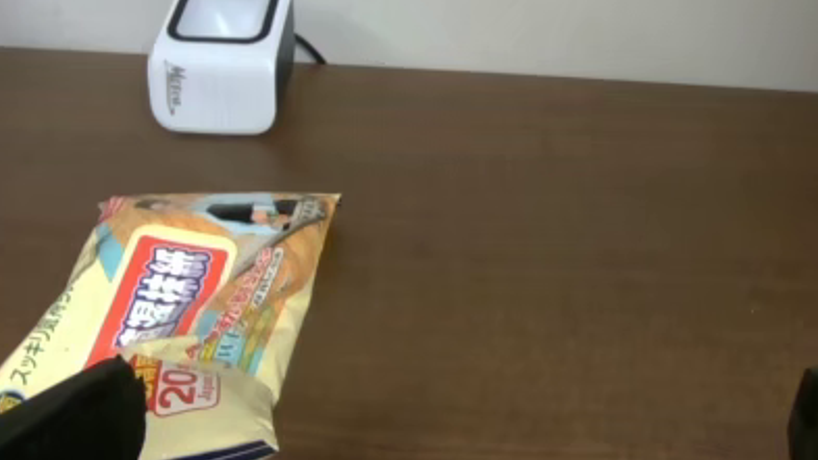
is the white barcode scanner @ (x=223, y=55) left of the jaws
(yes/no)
Yes
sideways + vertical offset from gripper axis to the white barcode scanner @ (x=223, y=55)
Left: 17.2 centimetres, down: 6.5 centimetres
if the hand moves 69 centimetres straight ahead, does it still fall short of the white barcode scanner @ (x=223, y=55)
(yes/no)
No
